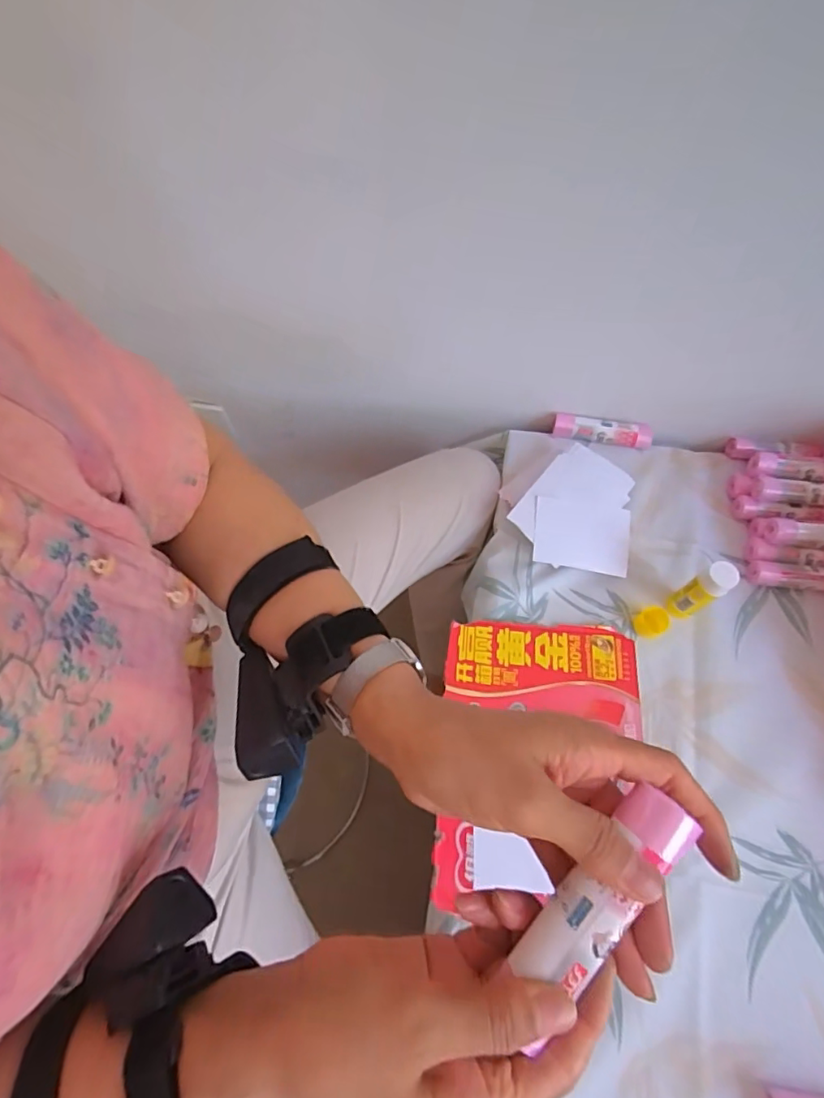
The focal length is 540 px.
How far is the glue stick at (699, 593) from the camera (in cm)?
55.1
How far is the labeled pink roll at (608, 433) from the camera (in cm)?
67.5
